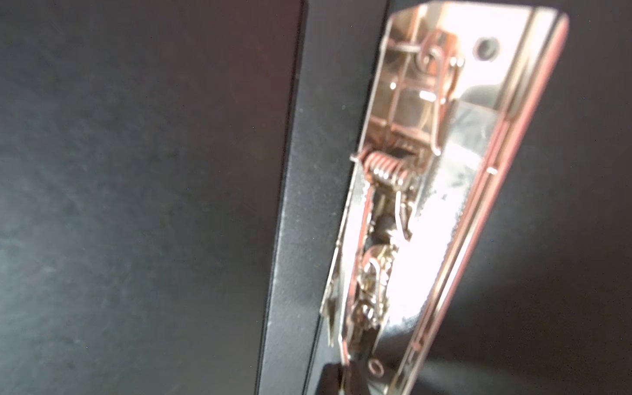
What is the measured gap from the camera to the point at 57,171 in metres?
0.07

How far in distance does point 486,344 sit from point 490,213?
1.18 inches

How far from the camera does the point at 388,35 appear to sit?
0.07 metres

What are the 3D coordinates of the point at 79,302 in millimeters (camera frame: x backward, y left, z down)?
(-85, 64, 27)

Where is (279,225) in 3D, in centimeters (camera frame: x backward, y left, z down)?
(-9.9, 1.2, 0.9)

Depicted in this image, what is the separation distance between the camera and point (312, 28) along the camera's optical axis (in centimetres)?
7.5

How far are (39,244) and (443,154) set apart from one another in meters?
0.10

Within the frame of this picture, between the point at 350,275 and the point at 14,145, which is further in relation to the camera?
the point at 350,275

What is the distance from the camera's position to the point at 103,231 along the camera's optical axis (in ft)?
0.25

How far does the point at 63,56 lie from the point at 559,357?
112mm

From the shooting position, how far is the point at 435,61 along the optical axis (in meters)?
0.07

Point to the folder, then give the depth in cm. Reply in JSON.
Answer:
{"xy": [117, 178], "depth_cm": 7.2}

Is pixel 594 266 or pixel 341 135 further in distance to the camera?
pixel 341 135

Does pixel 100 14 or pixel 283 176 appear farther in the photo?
pixel 283 176

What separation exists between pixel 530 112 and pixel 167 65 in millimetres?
75

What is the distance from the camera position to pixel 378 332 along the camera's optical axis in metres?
0.09

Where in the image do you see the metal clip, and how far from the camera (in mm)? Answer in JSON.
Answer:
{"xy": [457, 168], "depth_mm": 67}

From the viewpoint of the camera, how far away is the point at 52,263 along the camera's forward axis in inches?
3.02

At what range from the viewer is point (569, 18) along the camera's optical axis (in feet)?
0.16
